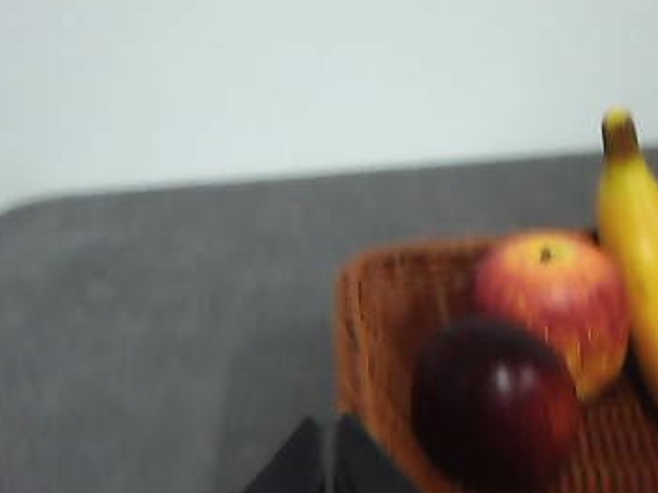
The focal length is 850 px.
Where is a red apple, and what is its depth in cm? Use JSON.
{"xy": [550, 282], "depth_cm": 35.2}
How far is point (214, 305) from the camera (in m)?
0.523
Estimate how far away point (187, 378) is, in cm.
44.5
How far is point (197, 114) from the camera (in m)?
0.715
